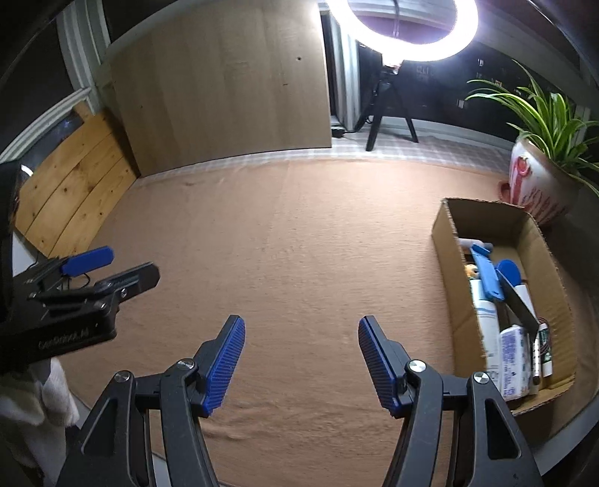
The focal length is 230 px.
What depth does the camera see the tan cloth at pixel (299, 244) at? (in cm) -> approx. 31.3 cm
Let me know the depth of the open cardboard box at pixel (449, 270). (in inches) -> approx. 9.0 in
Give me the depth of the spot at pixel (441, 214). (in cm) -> approx. 24.8 cm
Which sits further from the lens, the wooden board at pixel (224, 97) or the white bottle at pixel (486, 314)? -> the wooden board
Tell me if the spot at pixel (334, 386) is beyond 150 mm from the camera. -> yep
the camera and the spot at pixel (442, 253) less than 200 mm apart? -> nope
